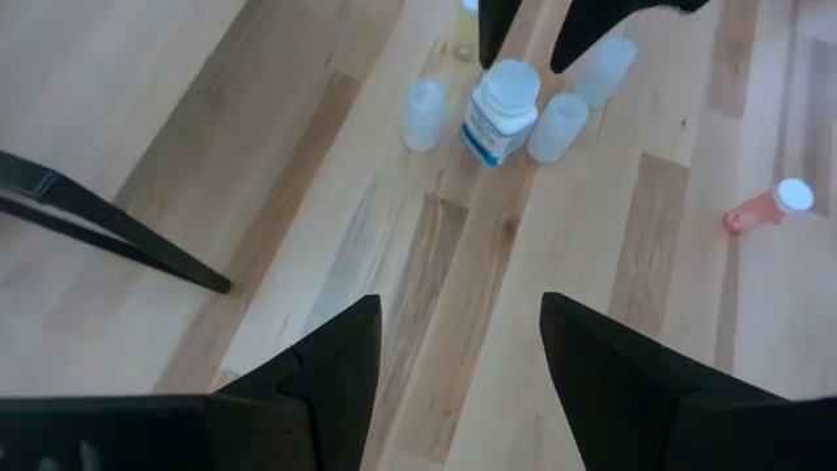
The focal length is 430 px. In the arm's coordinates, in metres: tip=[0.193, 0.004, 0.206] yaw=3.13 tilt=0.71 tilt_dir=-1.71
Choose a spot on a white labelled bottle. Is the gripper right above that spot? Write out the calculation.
White labelled bottle: at (565, 115)
Spot straight below the gripper: (407, 370)
Error right in the picture ~ 0.116 m
Error up in the picture ~ 0.183 m
Picture right, in the arm's axes = (cos(yaw), sin(yaw)) = (cos(3.13), sin(3.13)) = (-1.000, 0.012)
Picture up, in the arm's axes = (-sin(yaw), cos(yaw)) = (-0.012, -1.000)
Move = error right * picture right + error up * picture up = 0.116 * (-1.000, 0.012) + 0.183 * (-0.012, -1.000) = (-0.118, -0.182) m
Target = tip + move = (0.193, 0.004) + (-0.118, -0.182) = (0.075, -0.178) m
Distance to move = sqrt((-0.118)**2 + (-0.182)**2) = 0.217 m
Lined up (within 0.02 m)? 0.217 >= 0.02, so no
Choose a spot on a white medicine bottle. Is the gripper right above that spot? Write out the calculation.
White medicine bottle: at (501, 115)
Spot straight below the gripper: (407, 370)
Error right in the picture ~ 0.063 m
Error up in the picture ~ 0.176 m
Picture right, in the arm's axes = (cos(yaw), sin(yaw)) = (cos(3.13), sin(3.13)) = (-1.000, 0.012)
Picture up, in the arm's axes = (-sin(yaw), cos(yaw)) = (-0.012, -1.000)
Move = error right * picture right + error up * picture up = 0.063 * (-1.000, 0.012) + 0.176 * (-0.012, -1.000) = (-0.065, -0.175) m
Target = tip + move = (0.193, 0.004) + (-0.065, -0.175) = (0.128, -0.171) m
Distance to move = sqrt((-0.065)**2 + (-0.175)**2) = 0.187 m
Lined up (within 0.02 m)? 0.187 >= 0.02, so no
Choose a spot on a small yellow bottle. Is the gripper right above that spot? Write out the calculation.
Small yellow bottle: at (466, 37)
Spot straight below the gripper: (407, 370)
Error right in the picture ~ 0.054 m
Error up in the picture ~ 0.315 m
Picture right, in the arm's axes = (cos(yaw), sin(yaw)) = (cos(3.13), sin(3.13)) = (-1.000, 0.012)
Picture up, in the arm's axes = (-sin(yaw), cos(yaw)) = (-0.012, -1.000)
Move = error right * picture right + error up * picture up = 0.054 * (-1.000, 0.012) + 0.315 * (-0.012, -1.000) = (-0.058, -0.314) m
Target = tip + move = (0.193, 0.004) + (-0.058, -0.314) = (0.135, -0.310) m
Distance to move = sqrt((-0.058)**2 + (-0.314)**2) = 0.319 m
Lined up (within 0.02 m)? 0.319 >= 0.02, so no
